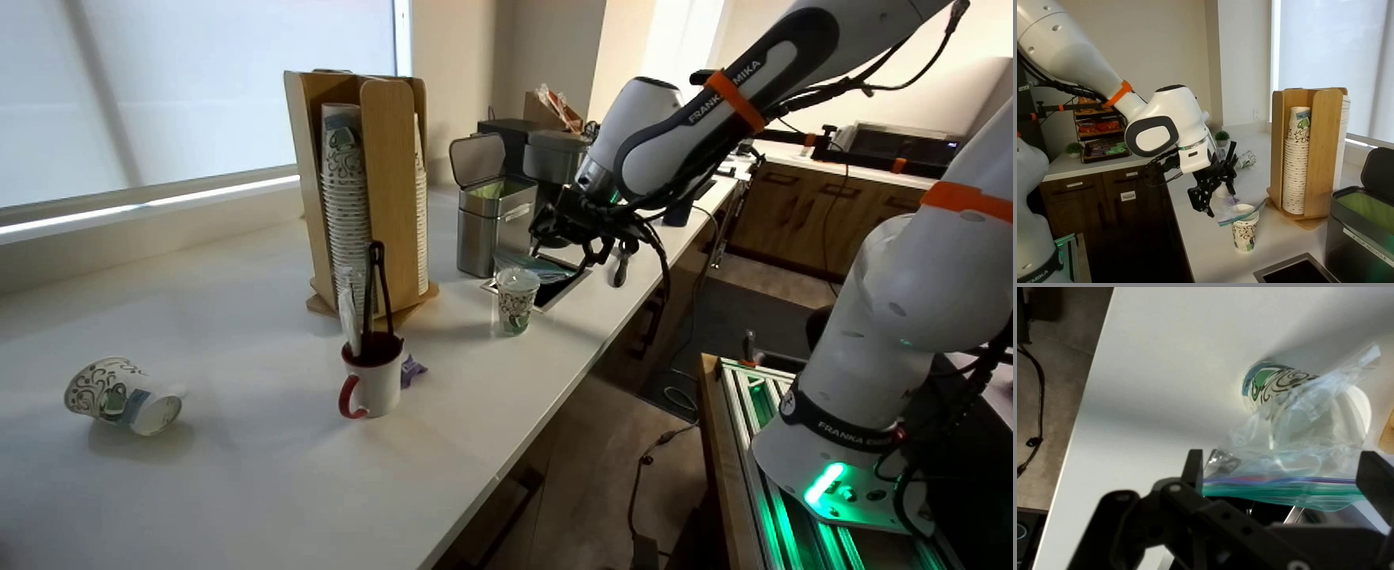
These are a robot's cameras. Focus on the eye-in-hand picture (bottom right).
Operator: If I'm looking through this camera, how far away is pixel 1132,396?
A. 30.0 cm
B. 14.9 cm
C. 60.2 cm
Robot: A. 30.0 cm
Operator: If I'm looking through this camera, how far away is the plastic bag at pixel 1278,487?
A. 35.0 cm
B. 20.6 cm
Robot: B. 20.6 cm
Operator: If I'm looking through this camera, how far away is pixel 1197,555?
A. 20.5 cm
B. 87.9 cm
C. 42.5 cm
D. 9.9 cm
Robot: D. 9.9 cm
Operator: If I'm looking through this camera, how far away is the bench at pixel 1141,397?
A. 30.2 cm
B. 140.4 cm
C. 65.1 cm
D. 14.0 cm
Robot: A. 30.2 cm
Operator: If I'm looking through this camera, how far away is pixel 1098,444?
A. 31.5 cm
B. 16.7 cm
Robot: A. 31.5 cm
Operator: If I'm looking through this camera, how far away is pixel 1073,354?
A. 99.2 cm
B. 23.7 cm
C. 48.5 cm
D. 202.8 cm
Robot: A. 99.2 cm
